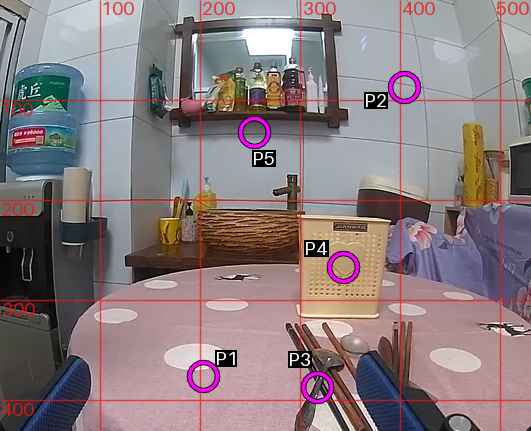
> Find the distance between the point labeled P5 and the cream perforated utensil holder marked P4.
Roughly 106.7 cm.
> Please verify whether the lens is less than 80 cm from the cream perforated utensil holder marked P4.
yes
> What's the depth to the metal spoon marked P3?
About 27.0 cm.
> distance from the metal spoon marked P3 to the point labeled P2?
Somewhere around 150.1 cm.
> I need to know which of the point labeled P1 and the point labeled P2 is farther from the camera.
The point labeled P2, by depth.
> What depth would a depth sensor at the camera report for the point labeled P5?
The point labeled P5 sits about 144.0 cm away.
